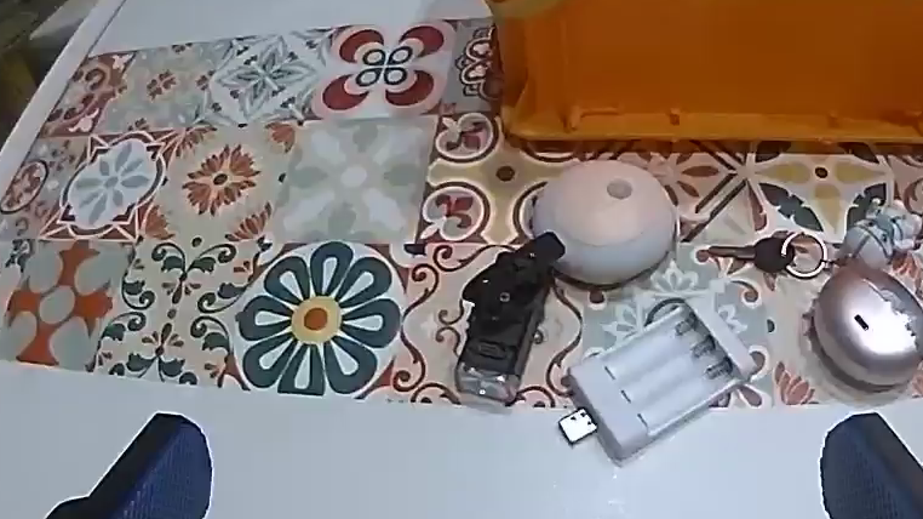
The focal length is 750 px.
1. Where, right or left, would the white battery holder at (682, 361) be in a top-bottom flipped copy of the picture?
right
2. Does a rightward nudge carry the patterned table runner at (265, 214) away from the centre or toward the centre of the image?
toward the centre
